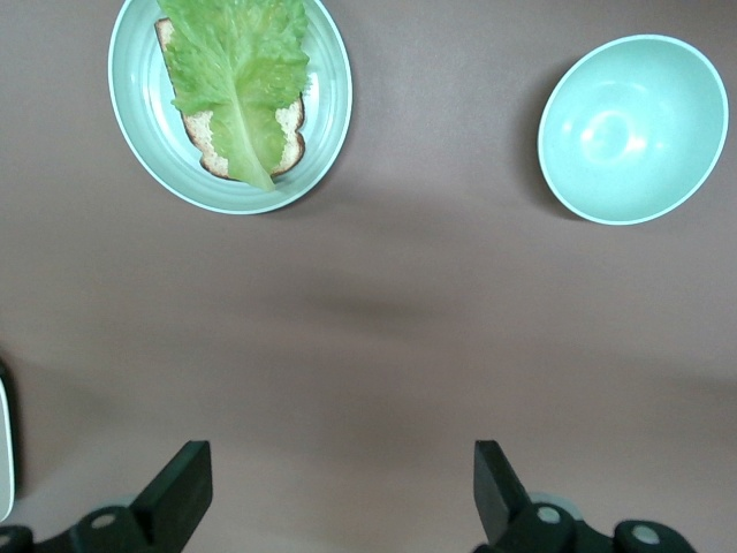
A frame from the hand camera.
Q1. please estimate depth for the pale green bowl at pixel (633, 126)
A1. Roughly 361 mm.

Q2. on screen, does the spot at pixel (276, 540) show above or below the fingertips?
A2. Below.

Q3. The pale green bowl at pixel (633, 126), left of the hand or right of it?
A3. Right.

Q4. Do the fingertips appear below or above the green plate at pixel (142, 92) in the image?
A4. Below.

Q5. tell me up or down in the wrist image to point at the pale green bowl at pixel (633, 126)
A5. Up.

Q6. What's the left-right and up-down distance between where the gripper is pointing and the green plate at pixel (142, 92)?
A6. Left 184 mm / up 202 mm.

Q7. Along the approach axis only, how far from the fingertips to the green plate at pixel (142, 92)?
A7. Roughly 228 mm.

